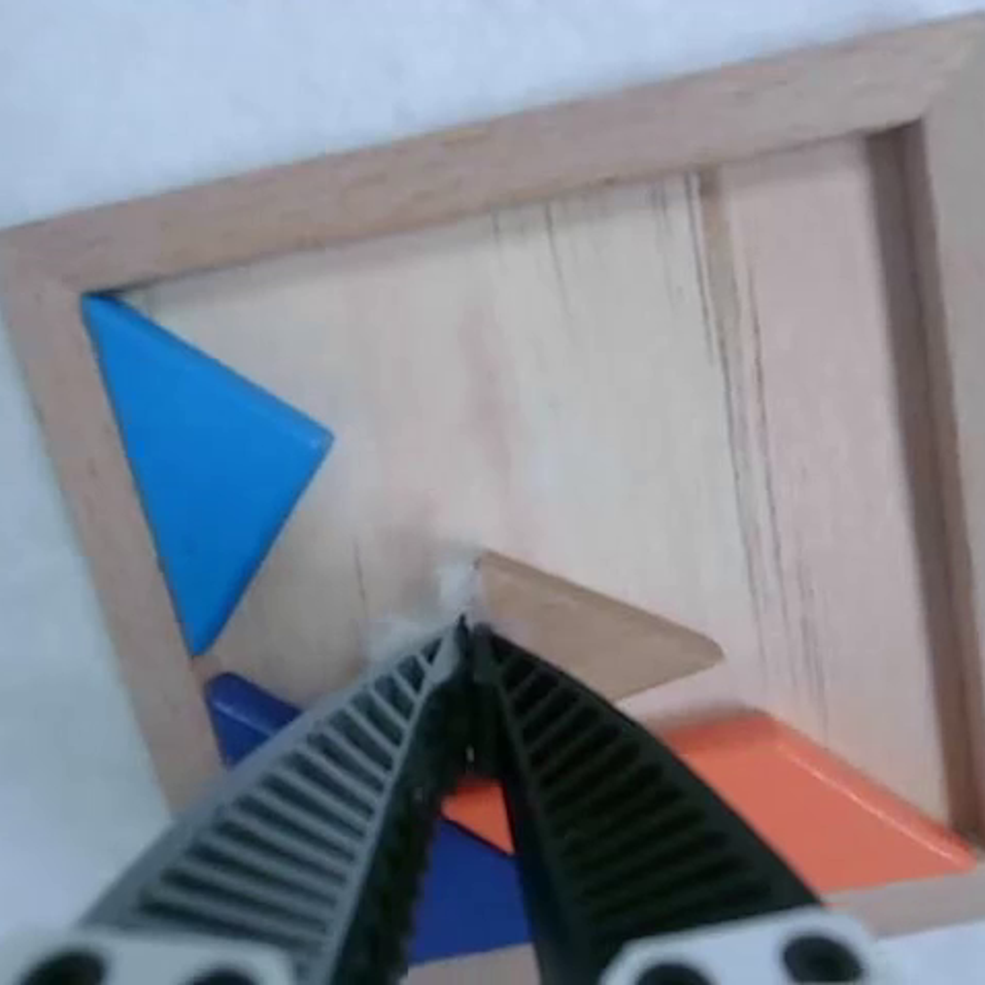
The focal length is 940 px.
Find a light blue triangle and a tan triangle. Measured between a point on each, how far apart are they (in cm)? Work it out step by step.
Light blue triangle: pixel (194, 460), depth ≈ 11.0 cm
Tan triangle: pixel (588, 623), depth ≈ 11.9 cm
Gap in the image plane ≈ 5.1 cm
Depth gap = 11.9 - 11.0 = 0.9 cm
Straight-line distance = √(gap in the image plane² + depth gap²) = √(5.1² + 0.9²) = 5.2 cm
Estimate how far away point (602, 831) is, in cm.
9.3
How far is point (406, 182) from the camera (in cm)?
10.2
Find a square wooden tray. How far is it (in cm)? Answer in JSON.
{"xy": [485, 153], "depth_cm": 10.1}
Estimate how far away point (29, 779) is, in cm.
13.0
